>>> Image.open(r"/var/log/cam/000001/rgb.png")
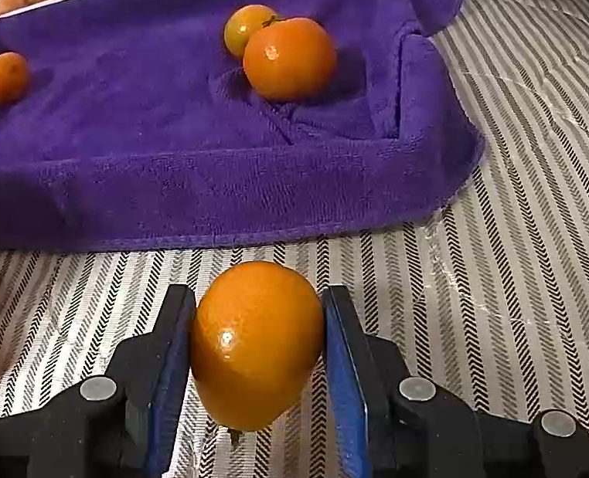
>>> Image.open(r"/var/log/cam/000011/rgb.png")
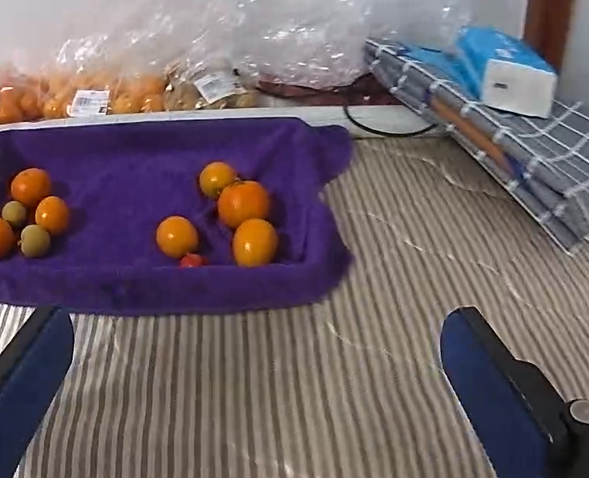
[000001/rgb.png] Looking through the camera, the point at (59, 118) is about 25.2 cm away.
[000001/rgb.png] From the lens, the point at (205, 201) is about 16.4 cm away.
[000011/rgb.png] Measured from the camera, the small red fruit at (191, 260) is 34.4 cm away.
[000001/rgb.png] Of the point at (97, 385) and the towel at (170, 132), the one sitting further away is the towel at (170, 132).
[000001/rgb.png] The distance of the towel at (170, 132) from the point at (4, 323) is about 11.9 cm.
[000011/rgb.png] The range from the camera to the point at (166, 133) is 46.5 cm.
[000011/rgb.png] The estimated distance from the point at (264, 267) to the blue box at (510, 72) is 34.3 cm.
